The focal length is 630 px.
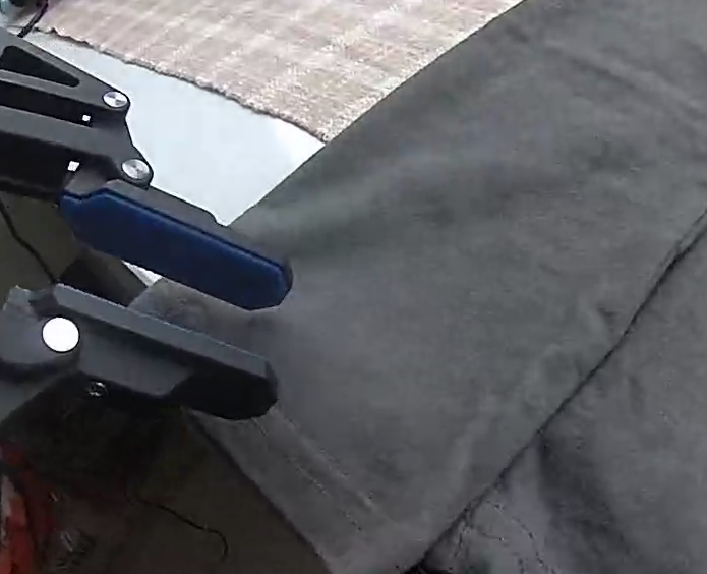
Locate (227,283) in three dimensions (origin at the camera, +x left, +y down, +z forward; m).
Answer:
(0.032, -0.002, 0.155)

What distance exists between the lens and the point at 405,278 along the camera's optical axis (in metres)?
0.170

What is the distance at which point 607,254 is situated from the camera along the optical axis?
15.5 centimetres

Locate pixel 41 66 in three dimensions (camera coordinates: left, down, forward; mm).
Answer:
(88, -64, 149)

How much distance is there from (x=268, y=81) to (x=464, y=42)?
0.288 feet

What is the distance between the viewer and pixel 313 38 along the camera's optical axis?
0.282 metres

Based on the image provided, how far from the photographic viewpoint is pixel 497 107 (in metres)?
0.202

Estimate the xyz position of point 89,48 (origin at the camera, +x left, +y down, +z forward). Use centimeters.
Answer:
(19.3, -17.4, 39.1)

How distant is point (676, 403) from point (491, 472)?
4.5 cm

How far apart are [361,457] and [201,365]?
4.5 cm

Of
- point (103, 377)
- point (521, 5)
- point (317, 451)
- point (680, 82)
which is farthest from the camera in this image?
point (521, 5)

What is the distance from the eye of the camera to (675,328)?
13.5 centimetres

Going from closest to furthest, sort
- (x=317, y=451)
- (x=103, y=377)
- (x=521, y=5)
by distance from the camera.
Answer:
(x=103, y=377) < (x=317, y=451) < (x=521, y=5)

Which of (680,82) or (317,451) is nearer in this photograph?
(317,451)

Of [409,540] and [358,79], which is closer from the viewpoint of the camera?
[409,540]

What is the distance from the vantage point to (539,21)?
0.228 metres

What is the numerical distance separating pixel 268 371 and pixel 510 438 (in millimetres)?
56

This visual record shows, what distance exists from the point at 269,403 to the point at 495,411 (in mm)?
52

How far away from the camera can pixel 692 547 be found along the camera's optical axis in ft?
0.348

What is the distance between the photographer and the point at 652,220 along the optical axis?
15.7 centimetres

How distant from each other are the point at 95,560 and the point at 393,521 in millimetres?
1103

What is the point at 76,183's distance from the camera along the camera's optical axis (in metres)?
0.136
